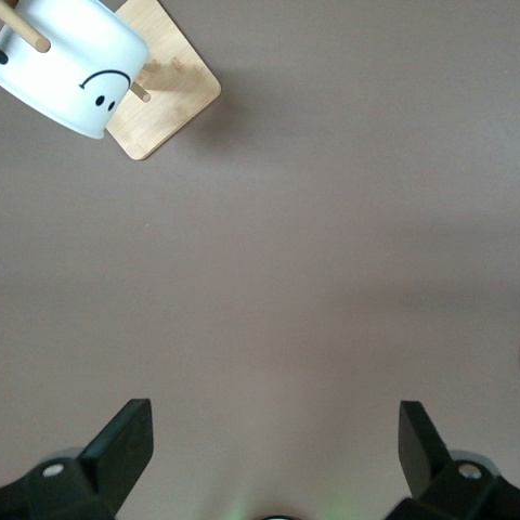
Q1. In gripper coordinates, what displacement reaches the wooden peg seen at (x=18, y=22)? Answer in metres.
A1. Move 0.164 metres left, 0.202 metres up and 0.110 metres forward.

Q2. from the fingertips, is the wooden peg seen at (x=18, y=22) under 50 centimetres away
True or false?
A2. True.

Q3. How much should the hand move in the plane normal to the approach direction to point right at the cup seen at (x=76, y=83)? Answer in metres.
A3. To line the gripper up with the cup seen at (x=76, y=83) in its own frame, it should move 0.156 metres left and 0.182 metres up.

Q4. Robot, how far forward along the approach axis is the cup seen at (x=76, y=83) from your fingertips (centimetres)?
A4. The cup seen at (x=76, y=83): 15.7 centimetres.

